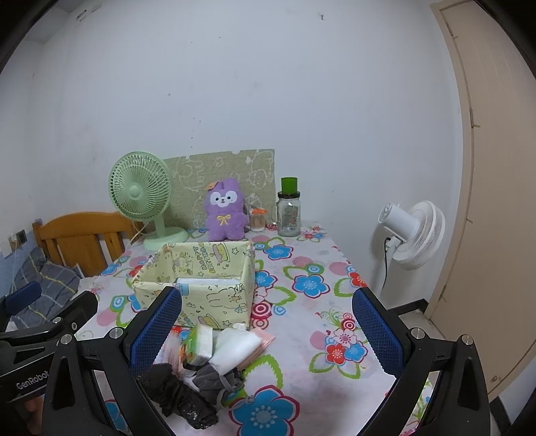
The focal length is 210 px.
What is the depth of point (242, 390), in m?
0.211
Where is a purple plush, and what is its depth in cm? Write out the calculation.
Position in the image: (224, 200)
Opposite edges: (205, 210), (243, 208)
Apparent size = sqrt((243 - 205)^2 + (210 - 208)^2) = 38 px
Physical size ≈ 12.7 cm
Distance from the camera = focal length * physical size / apparent size = 210 * 12.7 / 38 = 70.2 cm
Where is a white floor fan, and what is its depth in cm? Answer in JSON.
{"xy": [417, 230], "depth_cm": 62.0}
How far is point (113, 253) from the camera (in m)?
0.768
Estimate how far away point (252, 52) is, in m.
0.557
